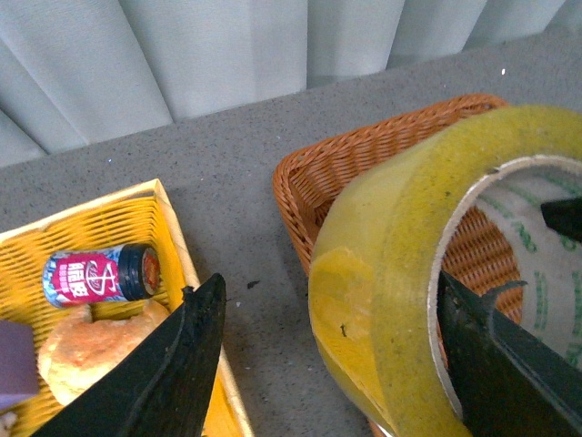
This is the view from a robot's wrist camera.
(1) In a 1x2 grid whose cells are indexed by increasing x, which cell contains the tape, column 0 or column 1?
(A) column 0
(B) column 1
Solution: (B)
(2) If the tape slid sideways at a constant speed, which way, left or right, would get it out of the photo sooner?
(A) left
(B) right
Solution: (B)
